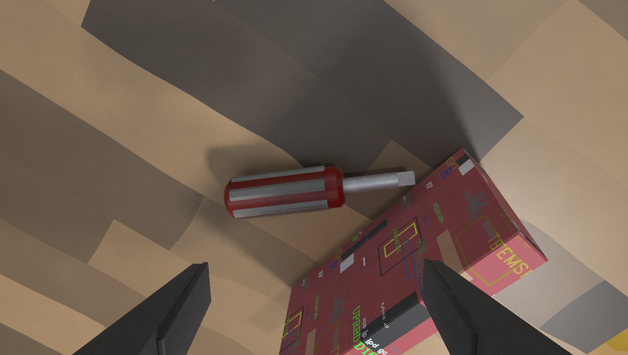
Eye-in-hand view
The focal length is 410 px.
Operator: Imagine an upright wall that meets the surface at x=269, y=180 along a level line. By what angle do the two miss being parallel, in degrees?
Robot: About 23 deg.
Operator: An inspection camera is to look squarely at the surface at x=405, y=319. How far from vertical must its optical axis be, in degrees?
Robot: About 0 deg.
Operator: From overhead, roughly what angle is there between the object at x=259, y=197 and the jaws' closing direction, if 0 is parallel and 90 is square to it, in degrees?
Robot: About 9 deg.
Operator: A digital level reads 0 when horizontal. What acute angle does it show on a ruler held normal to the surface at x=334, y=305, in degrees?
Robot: About 0 deg.
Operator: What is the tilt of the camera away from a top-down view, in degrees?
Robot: About 26 deg.
